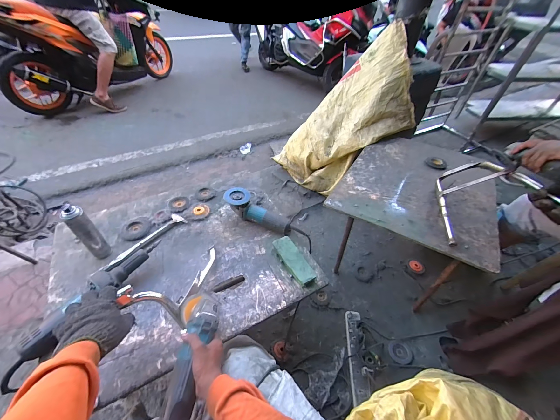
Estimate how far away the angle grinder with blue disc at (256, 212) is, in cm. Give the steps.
Endpoints: (226, 191), (286, 235)
Physical span ≈ 28.0 cm
Apparent span = √((286 - 226)² + (235 - 191)²) = 74 px
Focal length ≈ 240 px
Distance = focal length × physical span / apparent span = 240 × 28.0 / 74 = 90.8 cm
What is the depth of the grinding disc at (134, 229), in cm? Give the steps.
Endpoints: (121, 235), (152, 224)
Physical span ≈ 12.0 cm
Apparent span = √((152 - 121)² + (235 - 224)²) = 33 px
Distance = focal length × physical span / apparent span = 240 × 12.0 / 33 = 87.3 cm
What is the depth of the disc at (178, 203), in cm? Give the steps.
Endpoints: (168, 204), (189, 204)
Physical span ≈ 8.5 cm
Apparent span = 189 - 168 = 21 px
Distance = focal length × physical span / apparent span = 240 × 8.5 / 21 = 97.1 cm
